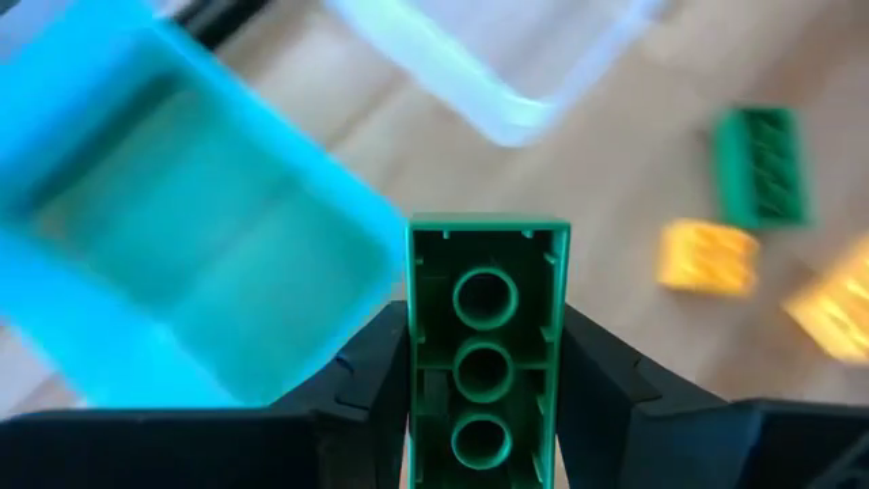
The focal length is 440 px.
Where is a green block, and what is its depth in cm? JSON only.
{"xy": [486, 258], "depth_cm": 8.8}
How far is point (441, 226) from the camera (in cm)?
8.2
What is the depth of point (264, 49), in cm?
25.8
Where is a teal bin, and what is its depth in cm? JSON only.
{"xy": [204, 249], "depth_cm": 23.6}
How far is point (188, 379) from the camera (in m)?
0.218
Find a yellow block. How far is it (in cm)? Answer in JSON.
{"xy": [708, 250], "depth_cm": 21.5}
